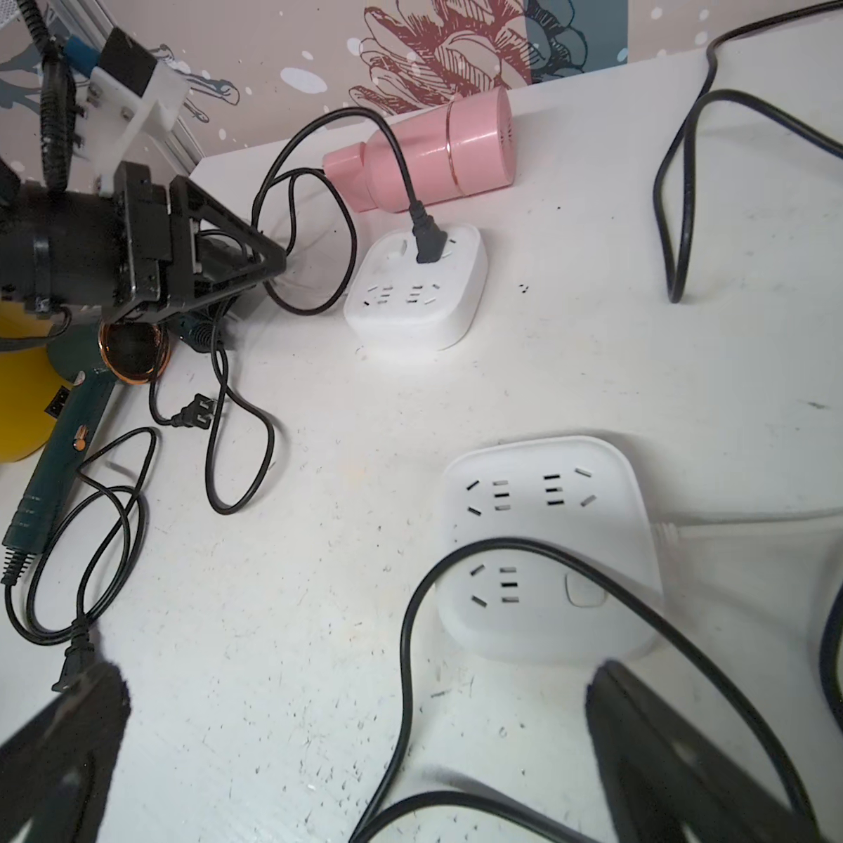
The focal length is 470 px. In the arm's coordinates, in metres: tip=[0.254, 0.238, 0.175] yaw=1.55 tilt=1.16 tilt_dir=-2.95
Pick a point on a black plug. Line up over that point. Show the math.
Black plug: at (432, 235)
Where the gripper would land: (516, 750)
Offset right in the picture ~ 0.007 m (measured parallel to the ground, though from here the point appears left of the landing spot)
Offset up in the picture ~ 0.289 m
Picture right, in the arm's axes = (cos(yaw), sin(yaw)) = (cos(1.55), sin(1.55)) = (0.021, 1.000)
Picture up, in the arm's axes = (-sin(yaw), cos(yaw)) = (-1.000, 0.021)
Move = offset right * picture right + offset up * picture up = 0.007 * (0.021, 1.000) + 0.289 * (-1.000, 0.021) = (-0.289, 0.013) m
Target = tip + move = (0.254, 0.238) + (-0.289, 0.013) = (-0.035, 0.251) m
Length of the move = sqrt((-0.289)**2 + 0.013**2) = 0.289 m
Lined up already (within 0.02 m)? 0.289 >= 0.02, so no
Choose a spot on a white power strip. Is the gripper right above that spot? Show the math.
White power strip: at (549, 489)
Where the gripper would land: (516, 750)
Offset right in the picture ~ 0.041 m
Offset up in the picture ~ 0.097 m
Picture right, in the arm's axes = (cos(yaw), sin(yaw)) = (cos(1.55), sin(1.55)) = (0.021, 1.000)
Picture up, in the arm's axes = (-sin(yaw), cos(yaw)) = (-1.000, 0.021)
Move = offset right * picture right + offset up * picture up = 0.041 * (0.021, 1.000) + 0.097 * (-1.000, 0.021) = (-0.096, 0.043) m
Target = tip + move = (0.254, 0.238) + (-0.096, 0.043) = (0.158, 0.281) m
Length of the move = sqrt((-0.096)**2 + 0.043**2) = 0.105 m
Lined up (within 0.02 m)? 0.105 >= 0.02, so no
